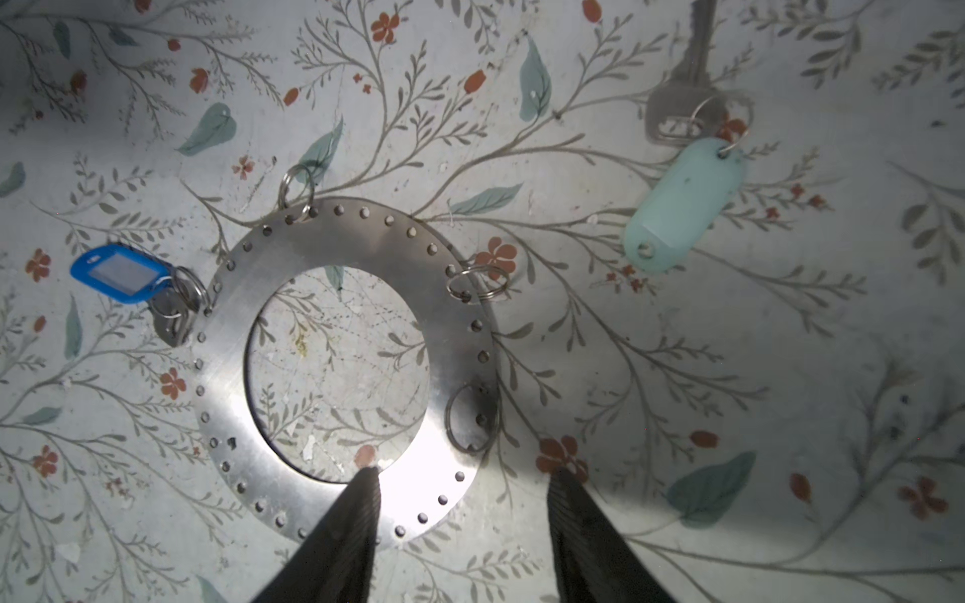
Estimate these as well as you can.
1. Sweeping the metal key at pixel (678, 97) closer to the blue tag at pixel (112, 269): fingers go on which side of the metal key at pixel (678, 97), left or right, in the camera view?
Right
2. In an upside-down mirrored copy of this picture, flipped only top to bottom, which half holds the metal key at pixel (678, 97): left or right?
Right
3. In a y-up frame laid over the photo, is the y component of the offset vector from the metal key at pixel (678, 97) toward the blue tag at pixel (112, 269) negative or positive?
Negative
